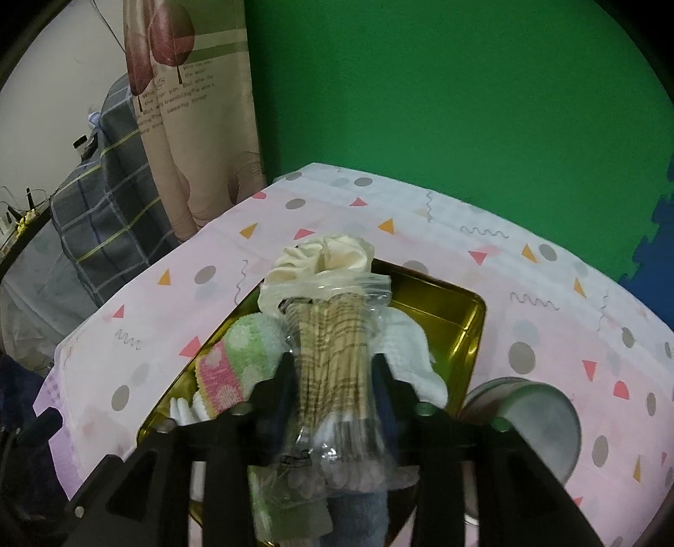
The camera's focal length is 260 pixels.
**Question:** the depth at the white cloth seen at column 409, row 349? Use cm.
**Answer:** approx. 13.4cm

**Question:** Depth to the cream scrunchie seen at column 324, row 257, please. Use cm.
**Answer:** approx. 17.7cm

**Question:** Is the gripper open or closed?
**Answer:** The gripper is partly open, with its fingers on either side of the clear bag.

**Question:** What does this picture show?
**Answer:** A black gripper is at a clear bag of cotton swabs above a gold tray of rolled cloths, on a table with a patterned cover and a metal container beside the tray.

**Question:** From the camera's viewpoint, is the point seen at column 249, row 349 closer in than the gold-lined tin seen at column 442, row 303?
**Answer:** yes

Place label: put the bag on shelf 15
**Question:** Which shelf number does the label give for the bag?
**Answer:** Shelf 15

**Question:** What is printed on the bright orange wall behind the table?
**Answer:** The wall is green and looks plain.

